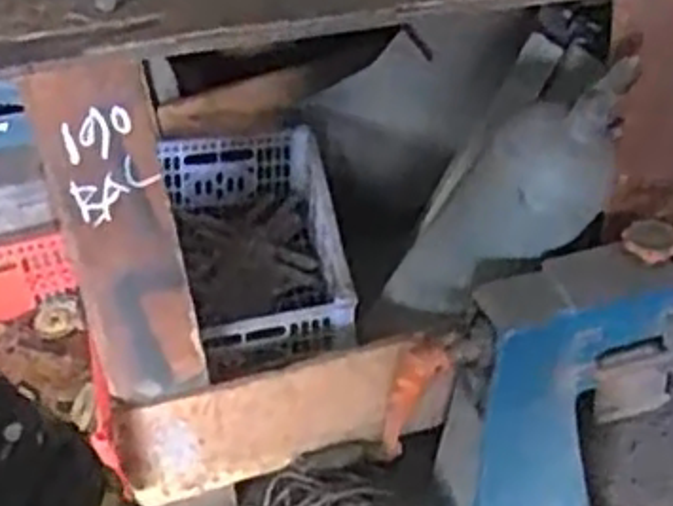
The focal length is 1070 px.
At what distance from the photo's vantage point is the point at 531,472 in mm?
1356

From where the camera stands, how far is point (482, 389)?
1.298 metres

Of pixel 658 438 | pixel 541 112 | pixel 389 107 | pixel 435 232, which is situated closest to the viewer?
pixel 541 112

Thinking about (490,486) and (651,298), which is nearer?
(651,298)

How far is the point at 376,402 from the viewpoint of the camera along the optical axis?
4.545 feet

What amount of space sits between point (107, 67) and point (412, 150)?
906 millimetres

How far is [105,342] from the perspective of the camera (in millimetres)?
1298

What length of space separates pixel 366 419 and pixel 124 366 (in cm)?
32.5

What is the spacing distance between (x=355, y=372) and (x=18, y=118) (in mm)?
631

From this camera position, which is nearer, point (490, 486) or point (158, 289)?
point (158, 289)

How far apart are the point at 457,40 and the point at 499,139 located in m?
0.459

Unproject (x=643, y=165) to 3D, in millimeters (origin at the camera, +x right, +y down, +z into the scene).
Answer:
(389, -111, 1358)

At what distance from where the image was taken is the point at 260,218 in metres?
1.811

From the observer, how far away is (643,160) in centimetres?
135.1

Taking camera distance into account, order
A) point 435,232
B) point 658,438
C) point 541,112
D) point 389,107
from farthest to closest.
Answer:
1. point 389,107
2. point 658,438
3. point 435,232
4. point 541,112

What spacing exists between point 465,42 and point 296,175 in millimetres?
348

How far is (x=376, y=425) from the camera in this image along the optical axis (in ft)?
4.677

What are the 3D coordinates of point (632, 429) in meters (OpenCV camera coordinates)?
(0.439, 0.261, 1.609)

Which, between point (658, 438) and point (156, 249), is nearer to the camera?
point (156, 249)

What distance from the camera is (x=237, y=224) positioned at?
1.799 metres

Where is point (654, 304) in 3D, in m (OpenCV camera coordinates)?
(0.361, 0.058, 1.222)

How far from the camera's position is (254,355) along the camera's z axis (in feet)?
4.812

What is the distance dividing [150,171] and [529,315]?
0.458m
